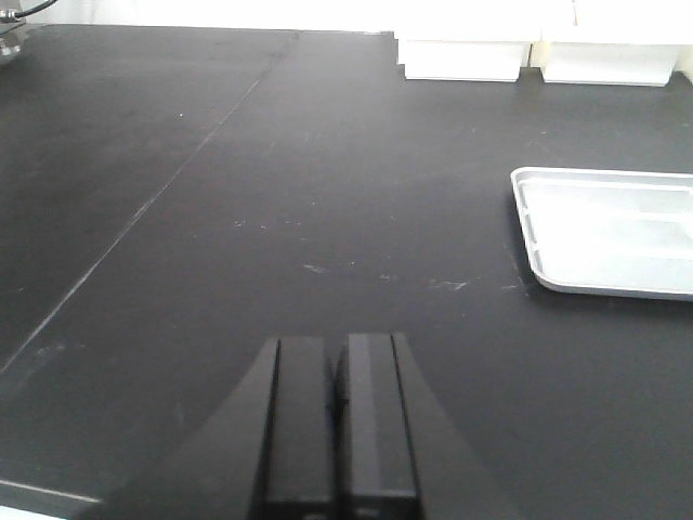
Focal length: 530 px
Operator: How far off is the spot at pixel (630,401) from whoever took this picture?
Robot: 271 mm
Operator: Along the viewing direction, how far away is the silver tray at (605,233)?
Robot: 380 mm
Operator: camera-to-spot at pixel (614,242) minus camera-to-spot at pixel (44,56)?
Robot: -443 mm
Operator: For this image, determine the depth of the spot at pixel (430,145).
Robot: 516 mm
